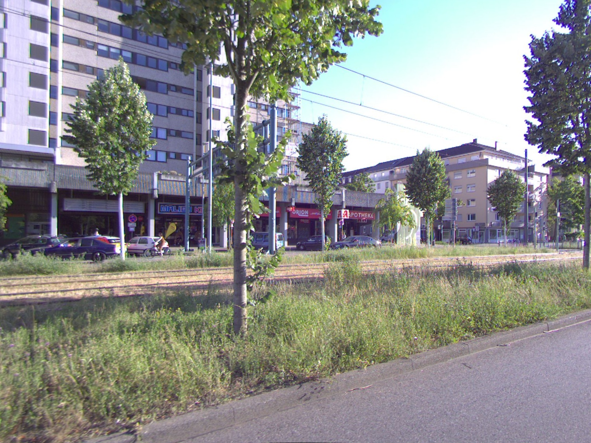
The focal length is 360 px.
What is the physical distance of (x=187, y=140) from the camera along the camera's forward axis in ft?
156

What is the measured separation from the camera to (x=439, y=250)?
2242 cm

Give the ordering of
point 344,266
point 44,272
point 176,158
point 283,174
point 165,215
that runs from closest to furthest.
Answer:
1. point 283,174
2. point 344,266
3. point 44,272
4. point 165,215
5. point 176,158

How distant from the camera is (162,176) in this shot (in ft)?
109

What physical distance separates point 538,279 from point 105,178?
13603mm

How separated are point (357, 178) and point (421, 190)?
3092cm

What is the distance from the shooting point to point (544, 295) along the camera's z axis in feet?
22.5

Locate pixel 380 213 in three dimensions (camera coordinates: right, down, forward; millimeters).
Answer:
(9882, -831, 42026)

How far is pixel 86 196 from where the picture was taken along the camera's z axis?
104ft

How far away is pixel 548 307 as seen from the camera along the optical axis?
19.7 ft

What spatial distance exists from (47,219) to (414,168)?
1333 inches

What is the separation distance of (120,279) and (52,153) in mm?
32293

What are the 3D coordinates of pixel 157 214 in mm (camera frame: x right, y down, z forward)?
(-15118, -758, 40385)

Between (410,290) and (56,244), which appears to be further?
(56,244)

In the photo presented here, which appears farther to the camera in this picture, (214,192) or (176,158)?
(176,158)

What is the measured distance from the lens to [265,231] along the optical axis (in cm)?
1740

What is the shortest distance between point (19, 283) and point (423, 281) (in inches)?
377

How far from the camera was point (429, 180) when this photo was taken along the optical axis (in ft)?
80.5

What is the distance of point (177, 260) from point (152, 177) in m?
21.5

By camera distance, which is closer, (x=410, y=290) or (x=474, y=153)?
(x=410, y=290)

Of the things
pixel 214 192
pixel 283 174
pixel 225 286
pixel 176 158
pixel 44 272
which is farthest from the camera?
pixel 176 158

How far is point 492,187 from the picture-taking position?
101 feet

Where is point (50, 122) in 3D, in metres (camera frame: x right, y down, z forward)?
(-26.48, -10.30, 40.24)
